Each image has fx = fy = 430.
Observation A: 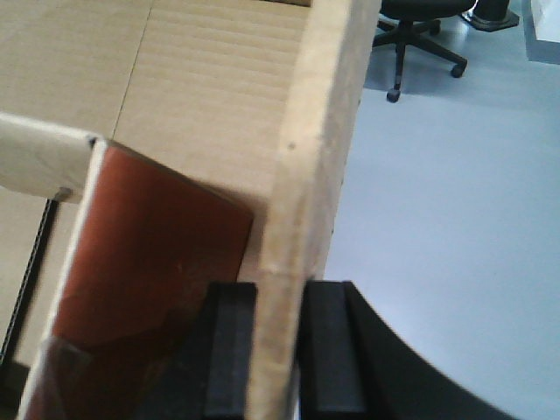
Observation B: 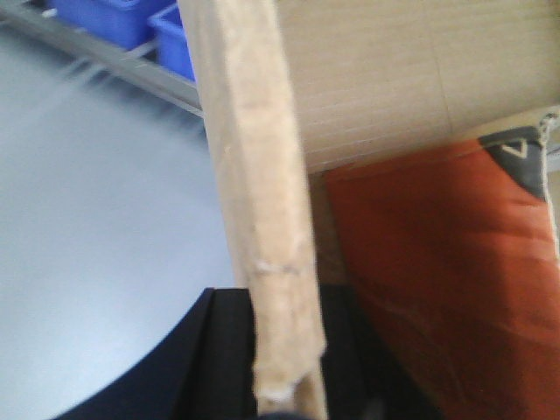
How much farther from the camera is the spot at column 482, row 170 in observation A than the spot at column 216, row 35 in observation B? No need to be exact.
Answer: 1110 millimetres
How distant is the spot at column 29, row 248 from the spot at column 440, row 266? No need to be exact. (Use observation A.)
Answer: 1001 millimetres
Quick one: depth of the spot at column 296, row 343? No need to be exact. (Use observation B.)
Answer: 77 millimetres
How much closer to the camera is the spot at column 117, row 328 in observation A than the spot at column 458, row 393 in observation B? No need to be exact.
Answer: 27 millimetres
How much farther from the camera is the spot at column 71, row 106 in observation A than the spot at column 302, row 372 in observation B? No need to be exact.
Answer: 233 millimetres
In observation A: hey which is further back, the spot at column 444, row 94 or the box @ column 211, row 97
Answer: The spot at column 444, row 94
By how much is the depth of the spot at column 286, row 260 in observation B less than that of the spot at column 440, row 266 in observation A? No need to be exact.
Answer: 1022 millimetres
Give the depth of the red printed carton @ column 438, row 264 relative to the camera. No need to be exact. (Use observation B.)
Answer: 180 millimetres
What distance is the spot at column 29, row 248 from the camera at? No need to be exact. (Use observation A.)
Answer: 286 millimetres
